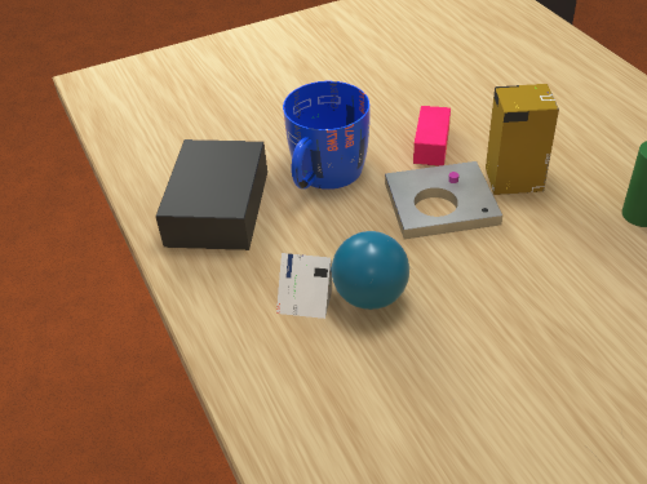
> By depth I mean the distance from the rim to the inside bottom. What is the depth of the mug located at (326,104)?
0.077 m.
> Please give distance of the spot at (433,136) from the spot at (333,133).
0.124 m.
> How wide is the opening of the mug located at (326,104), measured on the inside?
0.082 m.
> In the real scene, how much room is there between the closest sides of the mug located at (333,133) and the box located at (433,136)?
0.047 m.
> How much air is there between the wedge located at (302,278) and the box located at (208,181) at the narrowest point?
0.056 m.
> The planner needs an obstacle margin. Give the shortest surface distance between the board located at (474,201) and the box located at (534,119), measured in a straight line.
0.006 m.
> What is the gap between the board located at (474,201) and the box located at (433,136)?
0.013 m.
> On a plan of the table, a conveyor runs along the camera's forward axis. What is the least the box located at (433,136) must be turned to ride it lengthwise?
14°.
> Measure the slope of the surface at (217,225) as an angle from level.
89°.
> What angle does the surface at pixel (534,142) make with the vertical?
0°.
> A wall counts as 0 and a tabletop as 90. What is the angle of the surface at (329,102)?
2°.
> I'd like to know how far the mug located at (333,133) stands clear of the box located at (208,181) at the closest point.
0.023 m.
